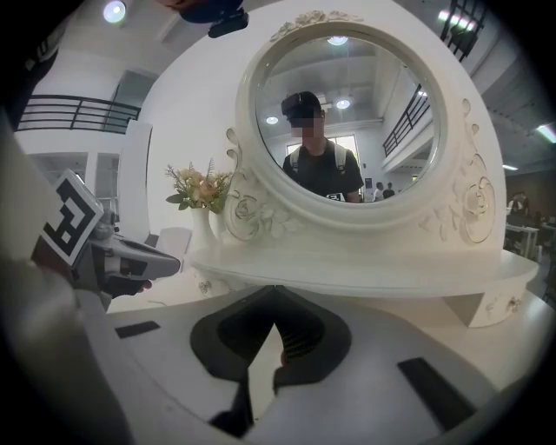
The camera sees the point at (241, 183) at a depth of 0.317 m.
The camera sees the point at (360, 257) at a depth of 0.213 m.
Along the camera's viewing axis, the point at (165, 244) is 0.608 m out.
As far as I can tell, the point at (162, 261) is 0.130 m from the camera.
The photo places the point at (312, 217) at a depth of 0.239 m.
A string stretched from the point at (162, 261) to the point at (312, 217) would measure 0.244 m.
